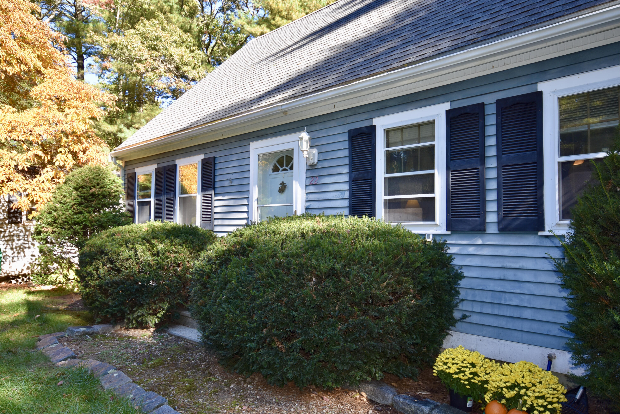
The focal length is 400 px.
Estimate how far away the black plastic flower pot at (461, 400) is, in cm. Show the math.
Endpoints: (449, 397), (472, 405)
Physical size ≈ 18.2 cm
Size in the image = √((472 - 449)² + (405 - 397)²) = 24 px
Distance from the camera = focal length × physical size / size in the image = 400 × 18.2 / 24 = 303.3 cm
